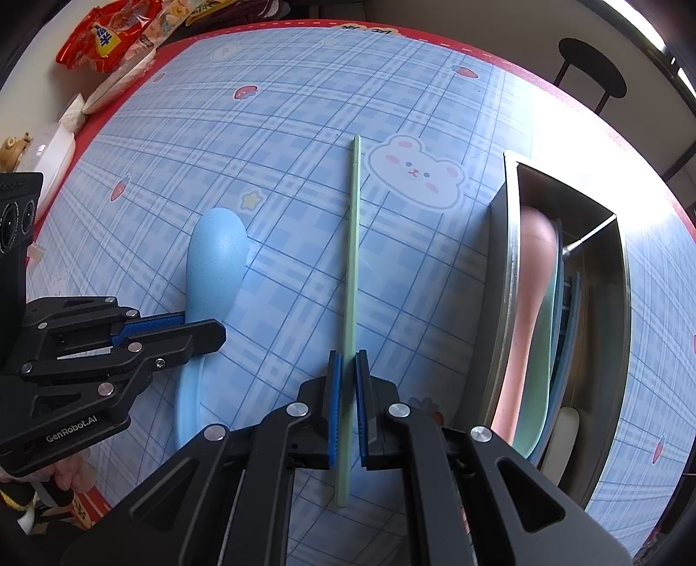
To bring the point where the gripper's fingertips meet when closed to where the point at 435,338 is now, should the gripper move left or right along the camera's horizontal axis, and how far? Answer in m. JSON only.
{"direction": "right", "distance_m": 0.045}

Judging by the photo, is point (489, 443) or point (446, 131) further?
point (446, 131)

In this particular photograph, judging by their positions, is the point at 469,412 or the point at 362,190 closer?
the point at 469,412

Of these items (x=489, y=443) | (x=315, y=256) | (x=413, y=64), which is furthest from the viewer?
(x=413, y=64)

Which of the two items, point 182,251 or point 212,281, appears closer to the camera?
point 212,281

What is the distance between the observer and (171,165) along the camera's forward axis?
0.179 metres

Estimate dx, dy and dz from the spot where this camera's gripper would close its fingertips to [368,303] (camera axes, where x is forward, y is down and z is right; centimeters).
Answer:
(0.9, -2.9, 1.0)

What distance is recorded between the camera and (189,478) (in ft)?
0.161

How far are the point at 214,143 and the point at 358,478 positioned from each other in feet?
0.842

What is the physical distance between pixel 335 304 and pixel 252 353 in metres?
0.052

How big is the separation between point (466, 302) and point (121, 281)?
24.2 centimetres

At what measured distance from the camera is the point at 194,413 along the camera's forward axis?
0.413 ft

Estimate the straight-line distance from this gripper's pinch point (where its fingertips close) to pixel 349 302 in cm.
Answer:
3.1

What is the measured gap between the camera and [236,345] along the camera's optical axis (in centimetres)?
13.7

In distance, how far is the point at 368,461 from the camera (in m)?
0.066

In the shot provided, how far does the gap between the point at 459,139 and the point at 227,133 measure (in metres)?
0.185

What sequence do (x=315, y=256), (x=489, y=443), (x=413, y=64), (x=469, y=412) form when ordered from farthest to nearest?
1. (x=413, y=64)
2. (x=315, y=256)
3. (x=469, y=412)
4. (x=489, y=443)

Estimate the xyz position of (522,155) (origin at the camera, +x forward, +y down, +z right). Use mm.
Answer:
(158, -106, 139)

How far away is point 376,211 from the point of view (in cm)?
15.1

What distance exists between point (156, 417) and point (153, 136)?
0.273 meters

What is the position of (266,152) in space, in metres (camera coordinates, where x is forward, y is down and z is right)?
(0.170, -0.100, -0.058)

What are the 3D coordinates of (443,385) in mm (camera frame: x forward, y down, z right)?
(124, 49, 49)

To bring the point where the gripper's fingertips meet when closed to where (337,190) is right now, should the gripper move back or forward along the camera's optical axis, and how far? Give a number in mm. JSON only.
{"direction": "forward", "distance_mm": 28}

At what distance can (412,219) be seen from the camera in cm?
14.8

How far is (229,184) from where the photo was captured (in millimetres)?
166

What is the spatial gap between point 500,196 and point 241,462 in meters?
0.170

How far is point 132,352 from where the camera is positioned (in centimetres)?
10.1
